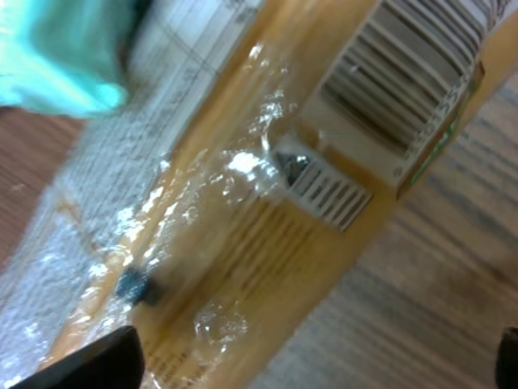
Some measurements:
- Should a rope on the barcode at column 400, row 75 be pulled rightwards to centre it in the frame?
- no
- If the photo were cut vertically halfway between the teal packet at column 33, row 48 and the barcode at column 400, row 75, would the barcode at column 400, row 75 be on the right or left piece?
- right
